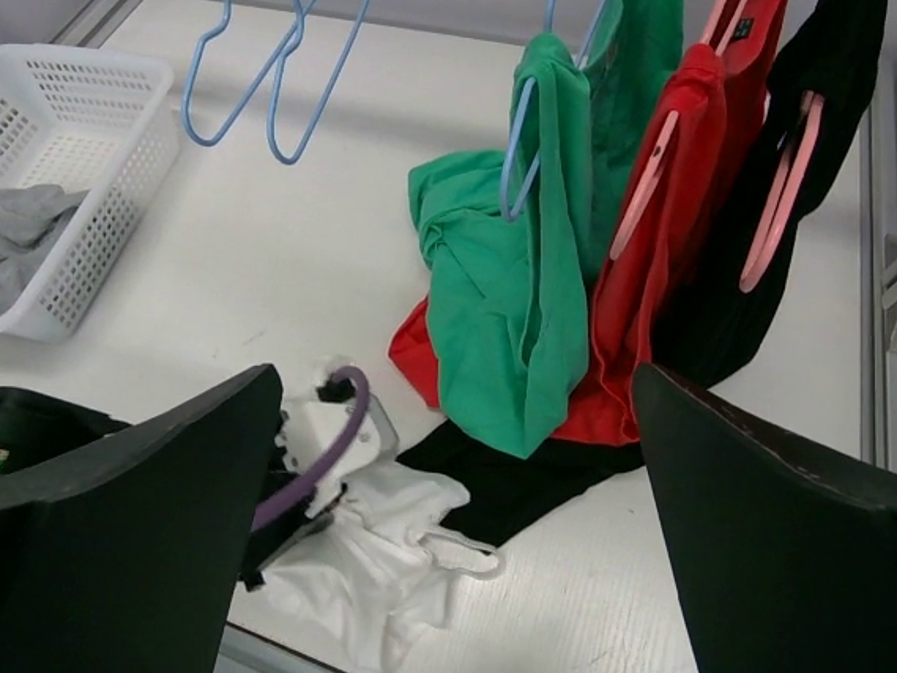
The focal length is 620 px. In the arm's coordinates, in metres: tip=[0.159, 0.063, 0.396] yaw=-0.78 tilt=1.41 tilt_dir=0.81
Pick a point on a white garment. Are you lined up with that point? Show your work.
White garment: pixel (364, 577)
Spot straight below the gripper: (500, 574)
Gap right in the image ~ -0.110 m
Gap up in the image ~ -0.002 m
Image right, in the arm's axes = (cos(yaw), sin(yaw)) = (cos(-0.78), sin(-0.78)) = (0.711, -0.703)
Image up, in the arm's axes = (-sin(yaw), cos(yaw)) = (0.703, 0.711)
Move = gap right * image right + gap up * image up = -0.110 * (0.711, -0.703) + (-0.002) * (0.703, 0.711) = (-0.080, 0.076) m
Target = tip + move = (0.159, 0.063) + (-0.080, 0.076) = (0.079, 0.139) m
Distance to move = sqrt((-0.080)**2 + 0.076**2) = 0.110 m
Lined up (within 0.02 m)? 0.110 >= 0.02, so no
